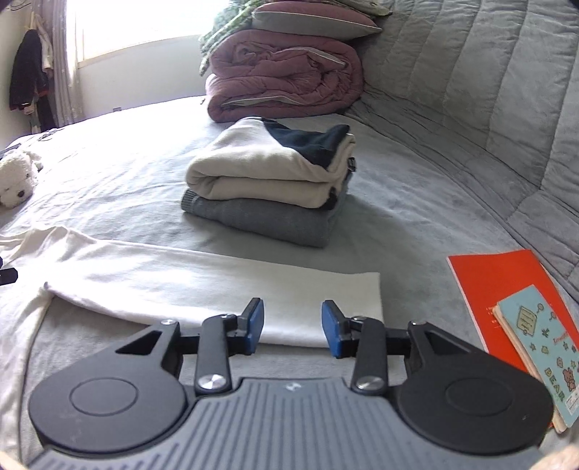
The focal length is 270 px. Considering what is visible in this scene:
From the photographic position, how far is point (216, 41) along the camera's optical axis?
2.277 ft

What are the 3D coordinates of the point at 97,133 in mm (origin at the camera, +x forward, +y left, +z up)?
(772, 737, 406)

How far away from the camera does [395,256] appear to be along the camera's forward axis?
28.9 centimetres

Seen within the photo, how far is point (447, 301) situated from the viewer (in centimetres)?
23.5

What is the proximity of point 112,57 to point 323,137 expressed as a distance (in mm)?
2583

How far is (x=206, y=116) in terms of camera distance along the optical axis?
32.22 inches

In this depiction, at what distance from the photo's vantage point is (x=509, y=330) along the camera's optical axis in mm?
190

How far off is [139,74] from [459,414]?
2.703 m

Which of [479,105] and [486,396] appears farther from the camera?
[479,105]

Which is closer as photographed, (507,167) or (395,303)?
(395,303)

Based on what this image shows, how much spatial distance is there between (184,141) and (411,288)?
60.3 centimetres

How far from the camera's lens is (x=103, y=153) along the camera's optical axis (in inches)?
22.80

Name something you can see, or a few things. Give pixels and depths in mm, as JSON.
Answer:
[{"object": "orange notebook", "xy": [507, 289], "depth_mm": 232}]

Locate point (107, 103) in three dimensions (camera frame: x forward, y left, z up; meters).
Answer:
(1.834, 1.708, 1.268)

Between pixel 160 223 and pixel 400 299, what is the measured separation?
30.2 cm

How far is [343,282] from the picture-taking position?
0.257 m

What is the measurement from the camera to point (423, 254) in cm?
29.0

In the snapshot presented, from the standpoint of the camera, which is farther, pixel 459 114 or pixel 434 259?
pixel 459 114
